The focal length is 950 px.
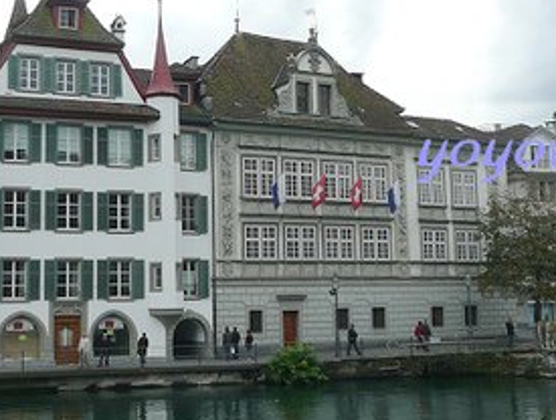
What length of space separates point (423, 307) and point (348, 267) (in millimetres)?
5553

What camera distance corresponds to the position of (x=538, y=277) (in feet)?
165

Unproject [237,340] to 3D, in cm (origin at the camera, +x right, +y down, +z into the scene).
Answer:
(-195, 615, 4538)

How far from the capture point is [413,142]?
180 feet

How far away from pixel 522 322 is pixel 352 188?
49.7 ft

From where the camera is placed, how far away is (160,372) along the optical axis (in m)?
41.3

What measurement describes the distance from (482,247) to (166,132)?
2167 cm

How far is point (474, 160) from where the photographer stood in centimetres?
5662

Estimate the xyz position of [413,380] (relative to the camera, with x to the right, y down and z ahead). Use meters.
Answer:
(6.23, 7.89, 45.29)

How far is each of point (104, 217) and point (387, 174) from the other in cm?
1743

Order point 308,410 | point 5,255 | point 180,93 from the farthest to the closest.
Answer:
point 180,93 → point 5,255 → point 308,410

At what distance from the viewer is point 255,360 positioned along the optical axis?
43925mm

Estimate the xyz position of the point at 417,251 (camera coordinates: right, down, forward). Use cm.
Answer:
(774, 227, 5401)

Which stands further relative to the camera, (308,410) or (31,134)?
(31,134)

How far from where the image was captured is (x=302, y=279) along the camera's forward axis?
163 ft

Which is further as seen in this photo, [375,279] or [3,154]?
[375,279]

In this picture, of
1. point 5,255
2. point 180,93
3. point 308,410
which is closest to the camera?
point 308,410

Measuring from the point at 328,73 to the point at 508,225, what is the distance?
12.5 metres

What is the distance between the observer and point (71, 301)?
42746mm

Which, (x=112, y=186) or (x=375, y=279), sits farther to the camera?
(x=375, y=279)

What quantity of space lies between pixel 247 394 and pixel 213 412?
5250 millimetres

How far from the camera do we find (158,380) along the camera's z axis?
1628 inches

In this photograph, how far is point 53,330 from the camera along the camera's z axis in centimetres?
4246
